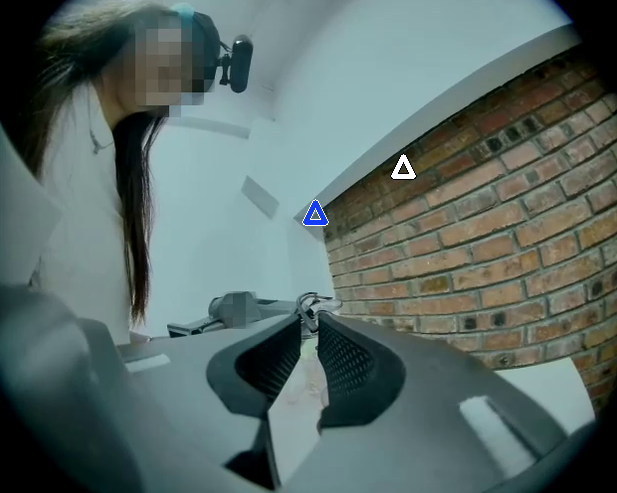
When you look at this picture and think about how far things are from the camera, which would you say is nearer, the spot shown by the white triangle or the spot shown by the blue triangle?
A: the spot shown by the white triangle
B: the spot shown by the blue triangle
A
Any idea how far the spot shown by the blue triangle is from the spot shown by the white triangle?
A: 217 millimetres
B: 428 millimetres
B
